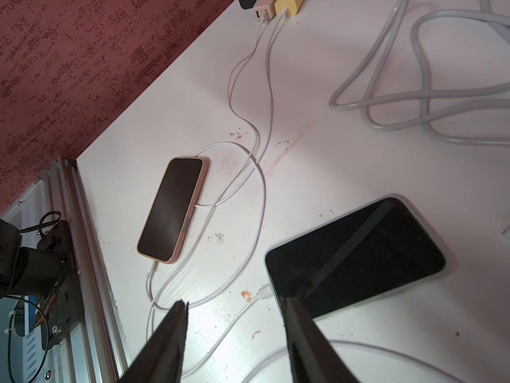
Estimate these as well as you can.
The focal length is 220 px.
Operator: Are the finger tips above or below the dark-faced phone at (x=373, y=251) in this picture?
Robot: In the picture, the finger tips are below the dark-faced phone at (x=373, y=251).
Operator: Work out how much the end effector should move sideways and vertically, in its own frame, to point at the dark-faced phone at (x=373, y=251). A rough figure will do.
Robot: The in-plane displacement from the gripper axis to the dark-faced phone at (x=373, y=251) amounts to 13 cm to the right and 6 cm down.
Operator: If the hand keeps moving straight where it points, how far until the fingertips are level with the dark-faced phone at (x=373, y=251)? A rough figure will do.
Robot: The approach depth from the fingertips to the dark-faced phone at (x=373, y=251) is about 10 cm.
